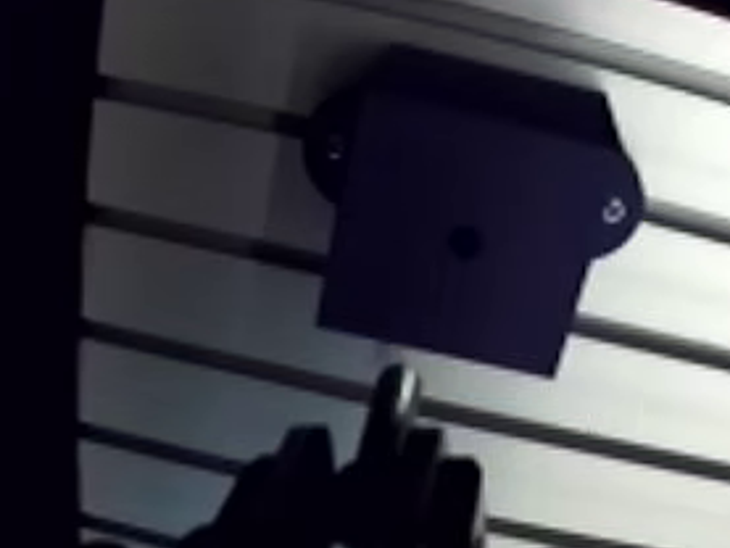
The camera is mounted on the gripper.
What's the camera depth reading for the spot at pixel [83, 449]? In mm, please.
=> About 422mm
Compute the depth of the spot at pixel [430, 404] in camera coordinates. In mm, please.
=> About 396mm
Quick one: depth of the spot at pixel [309, 283]? In mm, please.
=> About 378mm
How much distance separates the camera from the spot at pixel [525, 32]? In mm, please.
=> About 334mm
